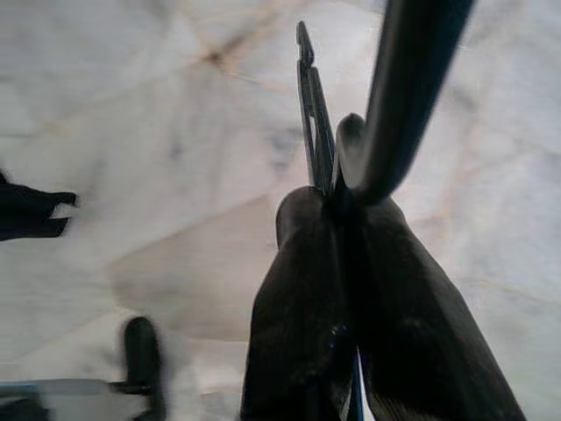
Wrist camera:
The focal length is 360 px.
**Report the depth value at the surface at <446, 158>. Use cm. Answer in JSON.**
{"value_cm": 66.2}

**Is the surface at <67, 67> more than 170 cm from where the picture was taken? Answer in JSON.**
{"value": false}

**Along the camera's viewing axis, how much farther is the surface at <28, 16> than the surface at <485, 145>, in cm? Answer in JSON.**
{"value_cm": 16.3}

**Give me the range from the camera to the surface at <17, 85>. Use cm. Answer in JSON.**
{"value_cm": 81.5}

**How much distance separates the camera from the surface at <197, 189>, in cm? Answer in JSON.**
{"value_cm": 67.9}

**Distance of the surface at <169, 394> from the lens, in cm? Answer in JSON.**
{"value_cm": 61.7}

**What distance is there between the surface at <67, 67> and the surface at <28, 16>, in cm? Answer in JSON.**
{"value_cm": 16.4}

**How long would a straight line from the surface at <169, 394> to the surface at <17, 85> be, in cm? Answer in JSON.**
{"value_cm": 76.4}

